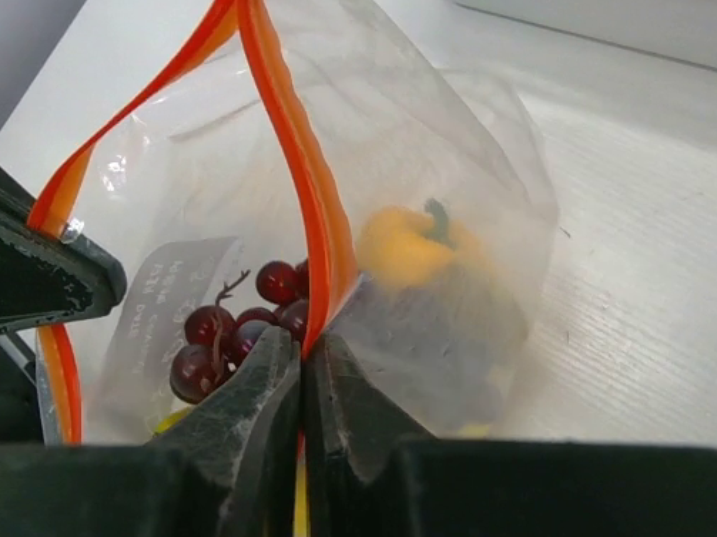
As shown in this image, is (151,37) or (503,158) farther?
(151,37)

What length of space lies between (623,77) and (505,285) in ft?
0.50

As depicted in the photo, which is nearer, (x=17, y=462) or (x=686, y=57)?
(x=17, y=462)

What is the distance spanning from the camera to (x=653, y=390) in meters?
0.35

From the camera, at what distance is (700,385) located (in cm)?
33.9

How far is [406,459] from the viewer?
40 mm

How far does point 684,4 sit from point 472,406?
9.15 inches

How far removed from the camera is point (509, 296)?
36.5 cm

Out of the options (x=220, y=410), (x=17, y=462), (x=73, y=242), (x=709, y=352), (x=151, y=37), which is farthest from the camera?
(x=151, y=37)

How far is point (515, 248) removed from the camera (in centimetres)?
37.1

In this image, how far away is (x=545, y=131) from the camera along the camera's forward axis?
0.40 meters

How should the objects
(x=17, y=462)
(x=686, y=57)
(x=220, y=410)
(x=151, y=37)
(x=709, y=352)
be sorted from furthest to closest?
1. (x=151, y=37)
2. (x=686, y=57)
3. (x=709, y=352)
4. (x=220, y=410)
5. (x=17, y=462)

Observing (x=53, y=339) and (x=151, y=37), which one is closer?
(x=53, y=339)

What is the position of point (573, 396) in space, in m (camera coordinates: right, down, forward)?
(0.121, 0.073, 0.358)

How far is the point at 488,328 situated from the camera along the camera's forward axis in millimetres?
349

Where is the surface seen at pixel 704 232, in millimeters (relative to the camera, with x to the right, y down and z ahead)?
(193, -20, 357)

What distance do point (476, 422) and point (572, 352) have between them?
0.07m

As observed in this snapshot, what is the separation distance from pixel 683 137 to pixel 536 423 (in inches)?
7.39

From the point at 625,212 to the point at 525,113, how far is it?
90mm

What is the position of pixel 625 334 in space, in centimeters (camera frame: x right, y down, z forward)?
(14.9, 3.7, 35.7)

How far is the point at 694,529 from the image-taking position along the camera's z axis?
32 mm

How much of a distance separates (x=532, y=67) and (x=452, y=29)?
6.7 cm

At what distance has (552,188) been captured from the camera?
390mm
